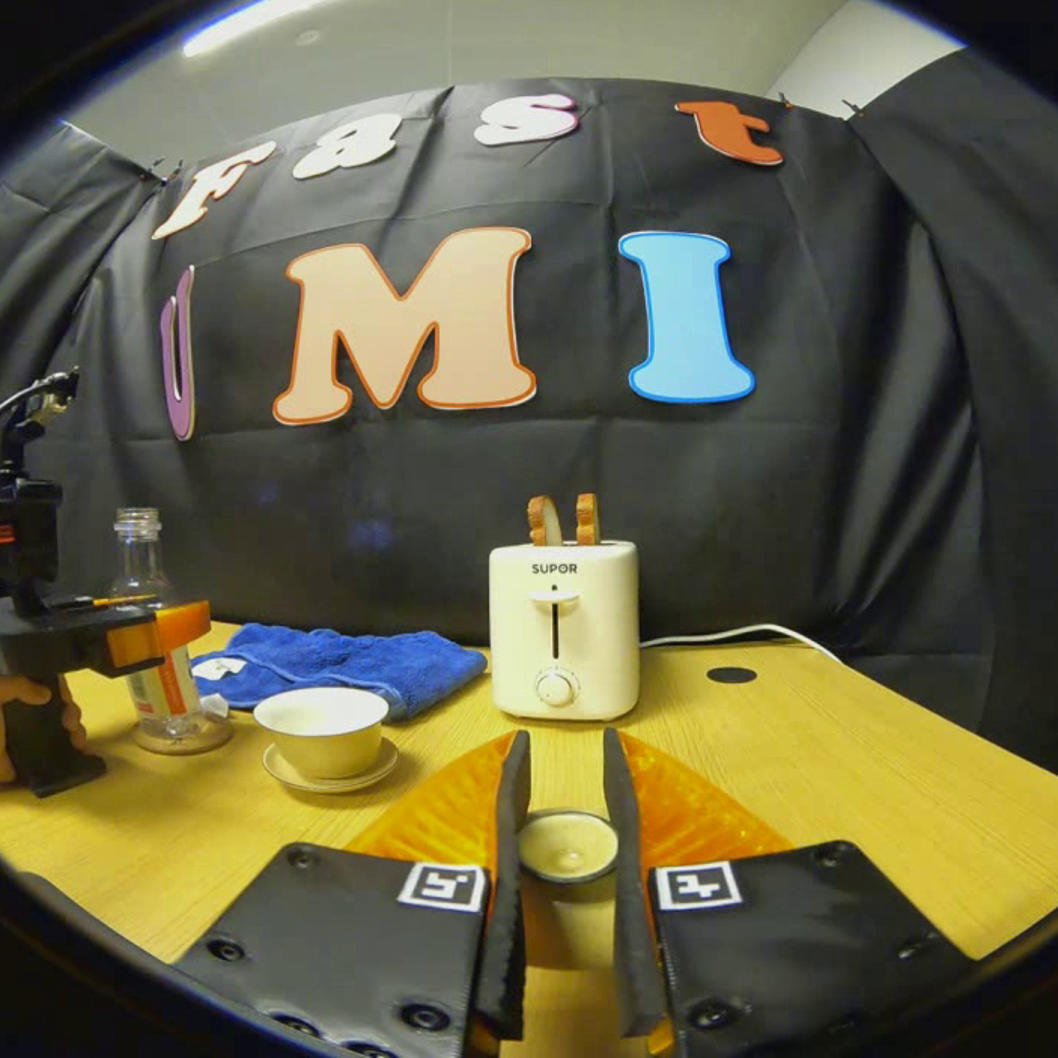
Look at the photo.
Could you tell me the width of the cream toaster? 4.9 inches
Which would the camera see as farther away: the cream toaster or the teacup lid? The cream toaster
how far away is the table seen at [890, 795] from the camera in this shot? 8.1 inches
